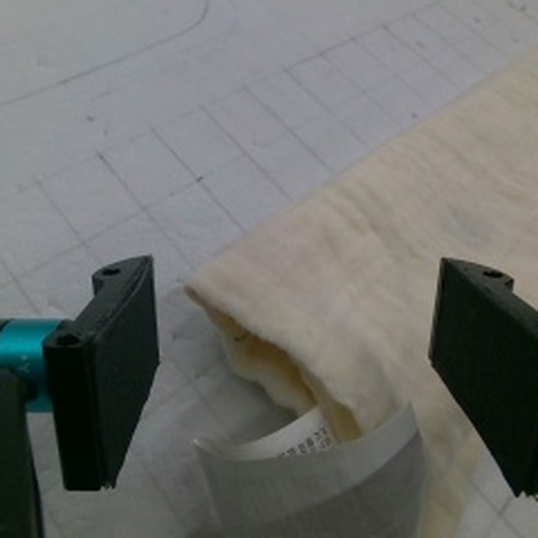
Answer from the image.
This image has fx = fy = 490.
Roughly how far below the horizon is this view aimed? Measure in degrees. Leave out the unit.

59

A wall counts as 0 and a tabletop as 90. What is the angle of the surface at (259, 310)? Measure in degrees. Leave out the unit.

87

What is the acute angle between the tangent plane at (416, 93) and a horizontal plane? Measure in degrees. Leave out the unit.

0

